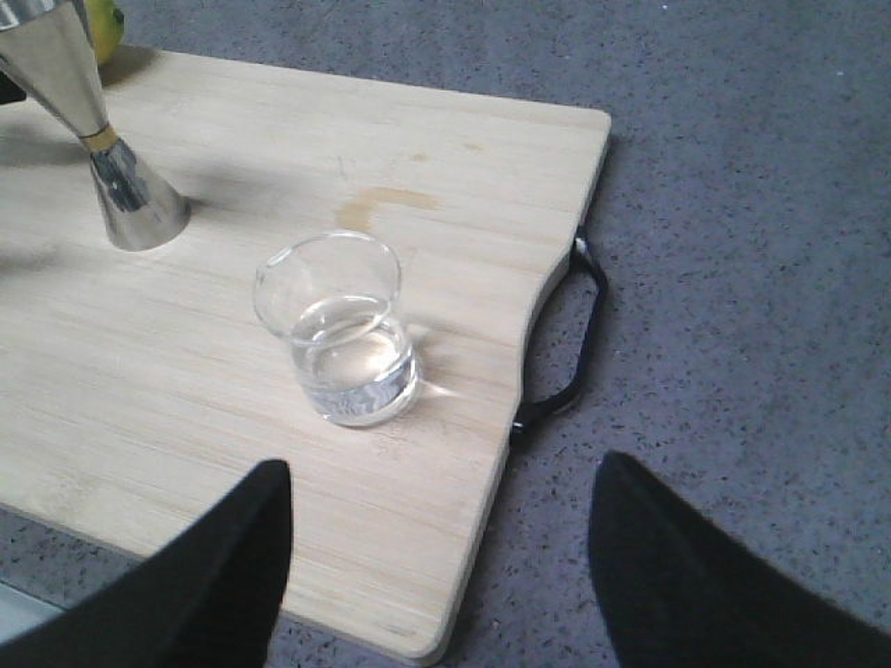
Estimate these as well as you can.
Q: left/right distance from the fingertips to the pale brown stain at x=354, y=216
A: left: 4.4 cm
Q: how far is the jigger in front of gripper along the direction its pointing
A: about 18.3 cm
Q: In this wrist-cam shot, is the jigger on the left or the right side of the fingers?
A: left
Q: Gripper vs the lemon in the camera picture: move up or move down to point straight at it?
A: up
Q: would 83 cm of forward travel leave the gripper short of the lemon
True or false?
A: false
